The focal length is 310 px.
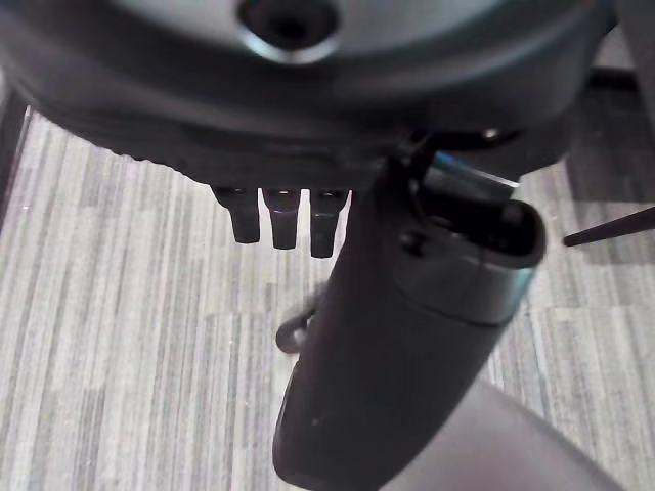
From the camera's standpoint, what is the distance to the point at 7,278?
59.9cm

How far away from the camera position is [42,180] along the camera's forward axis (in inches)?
25.42

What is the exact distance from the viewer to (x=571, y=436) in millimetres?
592

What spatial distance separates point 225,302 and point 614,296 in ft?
2.734

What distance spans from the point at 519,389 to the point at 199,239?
0.710 m

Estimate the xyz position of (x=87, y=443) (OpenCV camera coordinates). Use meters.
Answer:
(-0.427, 0.334, 0.544)

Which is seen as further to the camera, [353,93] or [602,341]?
[602,341]

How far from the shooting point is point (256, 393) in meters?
0.578

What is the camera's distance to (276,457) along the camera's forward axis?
0.098 m

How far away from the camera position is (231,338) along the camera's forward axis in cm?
59.6

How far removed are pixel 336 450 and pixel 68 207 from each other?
78.8 cm

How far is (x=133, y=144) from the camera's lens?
5.5 cm

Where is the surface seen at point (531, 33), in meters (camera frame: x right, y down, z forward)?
(0.025, -0.027, 0.037)

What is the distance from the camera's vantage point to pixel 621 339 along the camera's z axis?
0.645 metres

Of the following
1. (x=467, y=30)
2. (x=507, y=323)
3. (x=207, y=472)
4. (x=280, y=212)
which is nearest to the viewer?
(x=467, y=30)

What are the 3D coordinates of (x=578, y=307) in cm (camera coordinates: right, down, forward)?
(53.8, 10.8, 65.4)

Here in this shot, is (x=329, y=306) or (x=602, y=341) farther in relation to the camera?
(x=602, y=341)

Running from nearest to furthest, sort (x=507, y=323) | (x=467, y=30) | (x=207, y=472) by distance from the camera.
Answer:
(x=467, y=30) → (x=507, y=323) → (x=207, y=472)

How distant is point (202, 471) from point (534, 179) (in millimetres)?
922

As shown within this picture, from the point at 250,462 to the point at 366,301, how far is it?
62.5 cm

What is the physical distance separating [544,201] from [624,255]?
0.214 metres

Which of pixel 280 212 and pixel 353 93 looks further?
pixel 280 212

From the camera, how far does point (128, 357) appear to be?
57.9 centimetres
